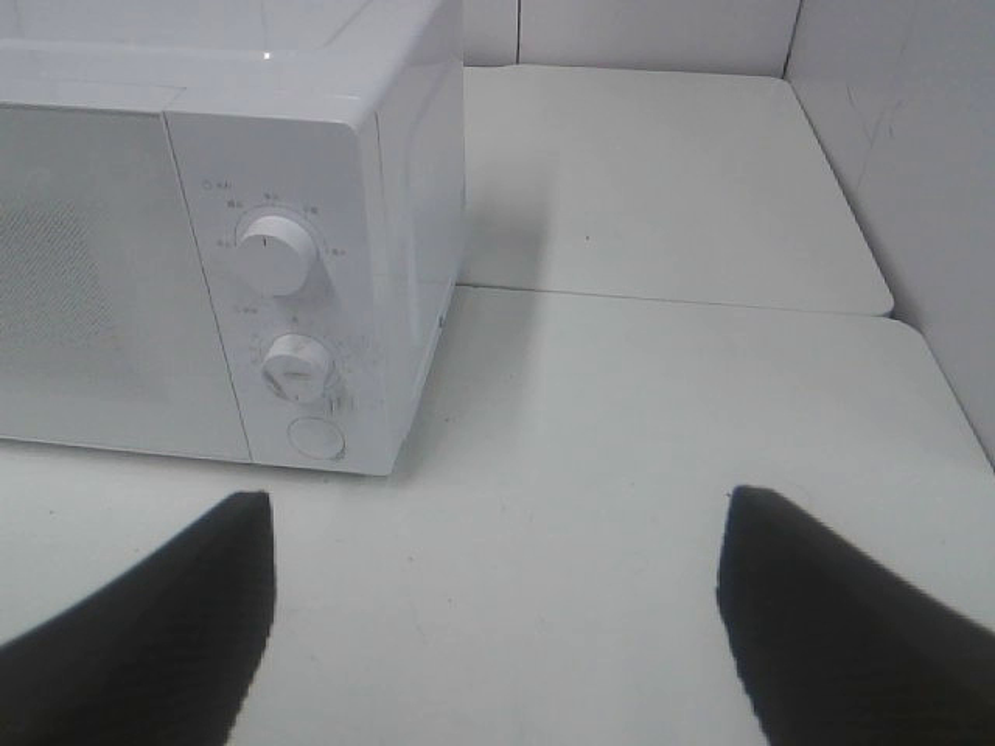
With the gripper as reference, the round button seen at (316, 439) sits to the left.
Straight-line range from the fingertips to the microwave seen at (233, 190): 12.2 inches.
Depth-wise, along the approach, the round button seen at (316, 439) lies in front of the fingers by 13.0 inches.
